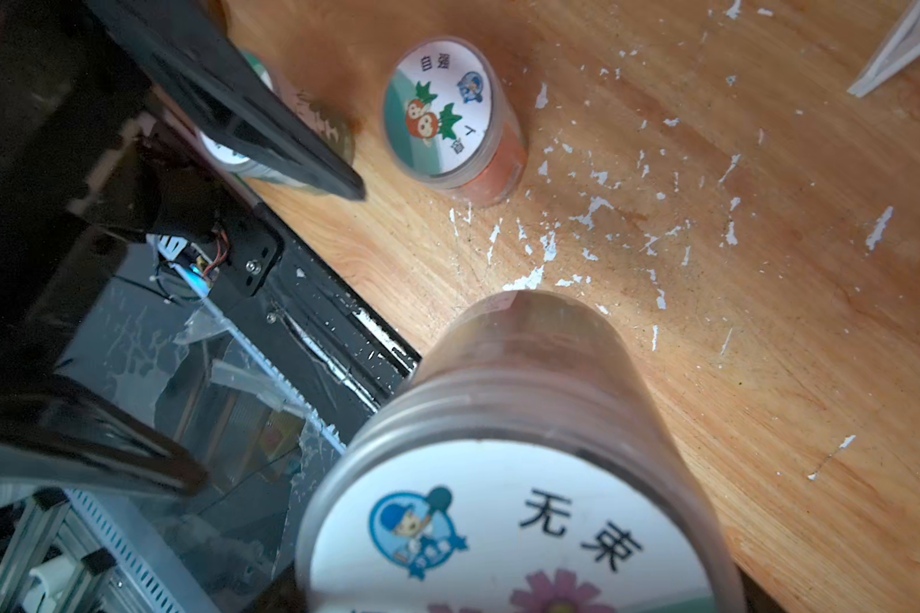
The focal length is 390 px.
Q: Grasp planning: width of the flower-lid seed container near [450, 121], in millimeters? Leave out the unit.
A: 81
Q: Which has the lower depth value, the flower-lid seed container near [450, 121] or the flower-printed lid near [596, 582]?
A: flower-printed lid
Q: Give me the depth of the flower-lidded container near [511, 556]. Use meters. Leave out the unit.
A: 0.074
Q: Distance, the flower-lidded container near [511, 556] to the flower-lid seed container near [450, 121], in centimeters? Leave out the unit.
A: 24.2
